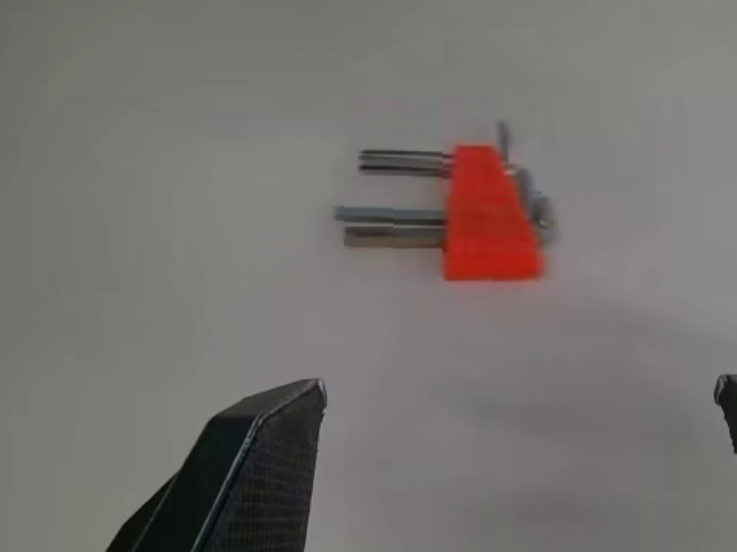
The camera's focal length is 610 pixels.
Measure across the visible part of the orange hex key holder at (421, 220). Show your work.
Physical size: about 7.3 cm
Edges: (345, 235), (544, 196)
Size in the image = sqrt((544 - 345)^2 + (235 - 196)^2) = 203 px
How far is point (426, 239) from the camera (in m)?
0.205
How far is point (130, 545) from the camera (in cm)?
6.0
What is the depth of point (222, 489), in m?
0.065
